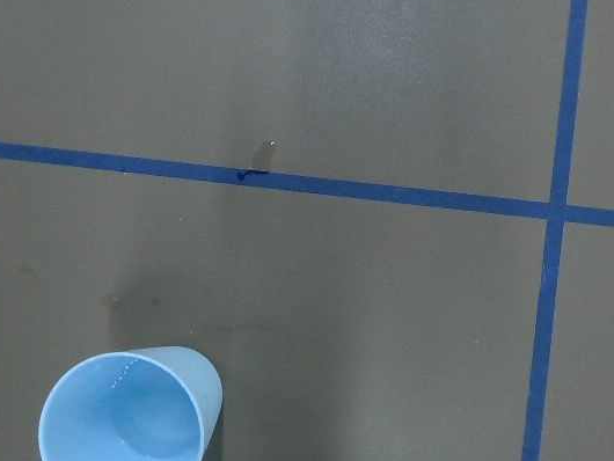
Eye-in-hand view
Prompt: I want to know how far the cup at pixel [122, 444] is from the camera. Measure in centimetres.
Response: 30.3 centimeters.

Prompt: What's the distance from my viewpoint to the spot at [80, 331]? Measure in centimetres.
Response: 33.3 centimeters.

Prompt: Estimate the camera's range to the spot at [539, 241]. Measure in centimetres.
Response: 31.7 centimeters.

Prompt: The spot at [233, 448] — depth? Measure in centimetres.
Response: 32.4 centimeters.

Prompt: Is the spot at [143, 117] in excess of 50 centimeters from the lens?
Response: No.

